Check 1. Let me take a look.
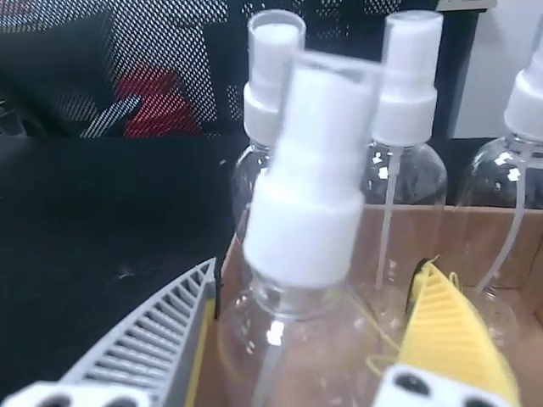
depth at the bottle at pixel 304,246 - 9.1 centimetres
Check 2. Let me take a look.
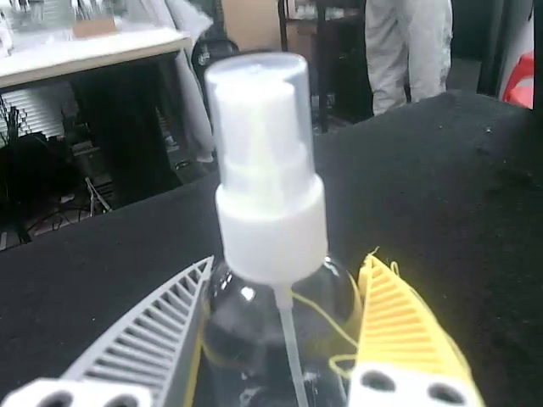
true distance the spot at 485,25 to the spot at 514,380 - 185.3 centimetres
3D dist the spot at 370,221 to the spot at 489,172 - 10.1 centimetres
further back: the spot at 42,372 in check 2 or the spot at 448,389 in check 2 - The spot at 42,372 in check 2
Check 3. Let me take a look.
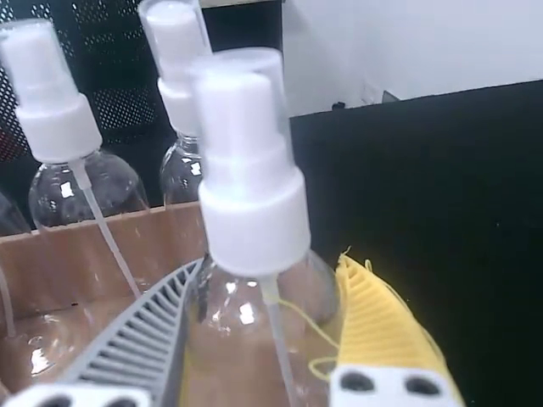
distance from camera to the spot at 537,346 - 18.8 centimetres
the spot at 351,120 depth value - 39.0 centimetres
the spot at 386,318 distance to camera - 9.5 centimetres
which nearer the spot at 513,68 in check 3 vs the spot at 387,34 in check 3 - The spot at 513,68 in check 3
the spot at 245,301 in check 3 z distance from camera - 9.5 centimetres
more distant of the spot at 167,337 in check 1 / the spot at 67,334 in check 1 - The spot at 67,334 in check 1
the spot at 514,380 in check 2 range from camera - 15.3 centimetres
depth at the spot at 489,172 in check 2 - 27.4 centimetres
